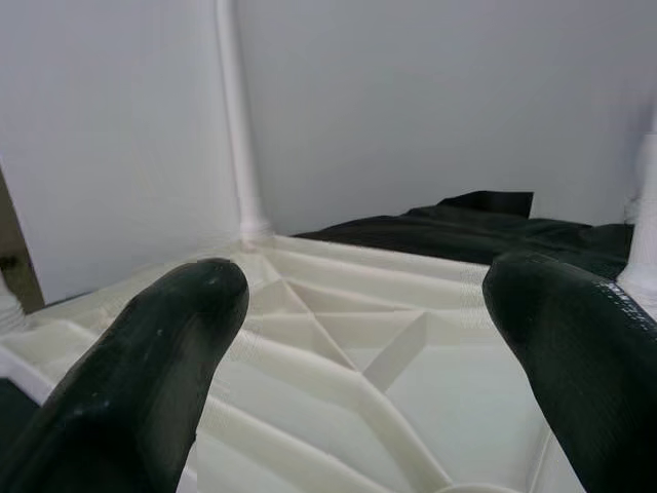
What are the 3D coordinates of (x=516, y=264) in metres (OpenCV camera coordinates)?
(0.040, 0.005, 0.093)

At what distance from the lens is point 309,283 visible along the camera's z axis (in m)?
0.460

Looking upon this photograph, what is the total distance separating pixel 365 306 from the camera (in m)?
0.404

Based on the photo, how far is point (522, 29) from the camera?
85.5 centimetres

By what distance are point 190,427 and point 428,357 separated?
0.273m

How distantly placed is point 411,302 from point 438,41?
2.011 ft

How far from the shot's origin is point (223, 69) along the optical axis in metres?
0.551

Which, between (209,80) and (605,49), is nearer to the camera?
(209,80)

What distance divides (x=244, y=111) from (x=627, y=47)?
28.66 inches

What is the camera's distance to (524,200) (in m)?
0.797

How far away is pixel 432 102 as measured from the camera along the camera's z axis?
2.700 feet

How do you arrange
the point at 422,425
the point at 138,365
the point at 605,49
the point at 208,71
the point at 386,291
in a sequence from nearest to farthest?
the point at 138,365 < the point at 422,425 < the point at 386,291 < the point at 208,71 < the point at 605,49

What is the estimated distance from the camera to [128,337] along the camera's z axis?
2.50 inches

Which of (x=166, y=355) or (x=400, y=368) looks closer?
(x=166, y=355)

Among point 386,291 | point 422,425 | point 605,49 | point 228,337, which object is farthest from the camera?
point 605,49

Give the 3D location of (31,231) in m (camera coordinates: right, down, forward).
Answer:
(-0.369, -0.013, 0.496)

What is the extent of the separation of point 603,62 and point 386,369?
81.4 cm

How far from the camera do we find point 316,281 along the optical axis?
1.510 feet

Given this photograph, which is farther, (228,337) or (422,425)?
(422,425)

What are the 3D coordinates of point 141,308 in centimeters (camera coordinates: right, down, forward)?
(-3.3, 1.1, 7.0)

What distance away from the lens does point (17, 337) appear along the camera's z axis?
0.423 meters

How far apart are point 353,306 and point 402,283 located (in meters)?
0.054
